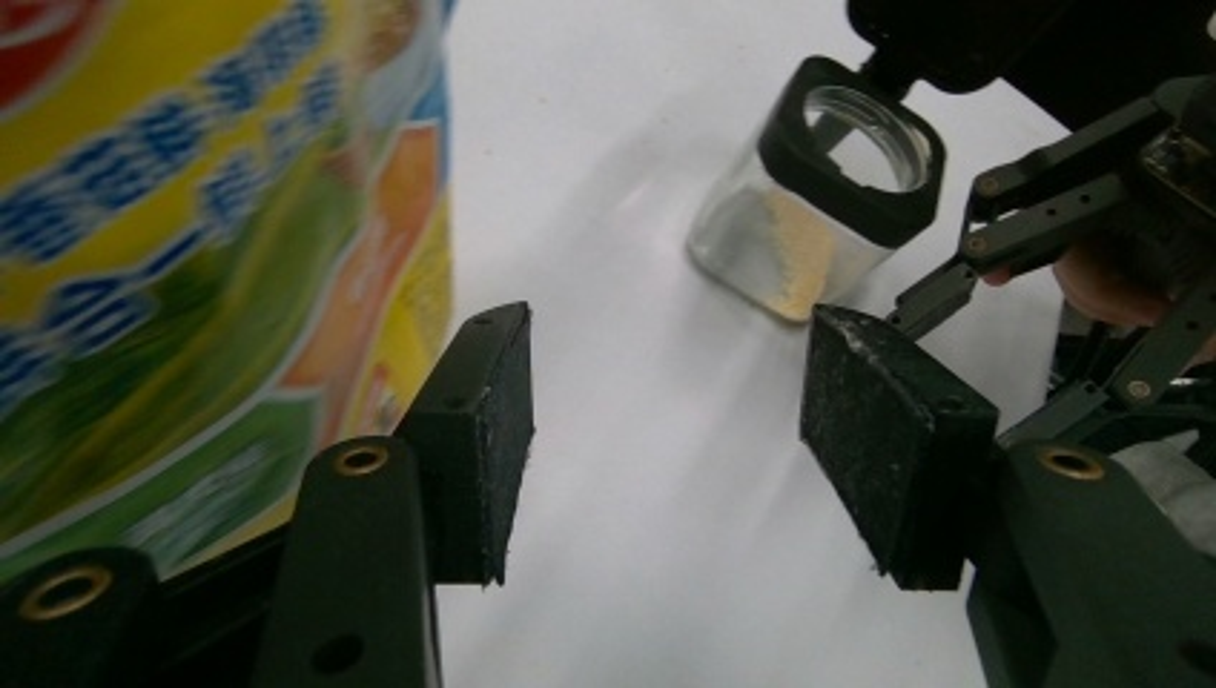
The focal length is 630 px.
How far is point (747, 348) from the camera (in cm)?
28.3
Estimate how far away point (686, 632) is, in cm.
21.6
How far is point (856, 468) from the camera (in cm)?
8.9
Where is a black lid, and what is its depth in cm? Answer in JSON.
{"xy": [887, 216], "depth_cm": 22.8}
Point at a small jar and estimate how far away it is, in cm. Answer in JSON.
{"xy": [821, 202], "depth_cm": 23.4}
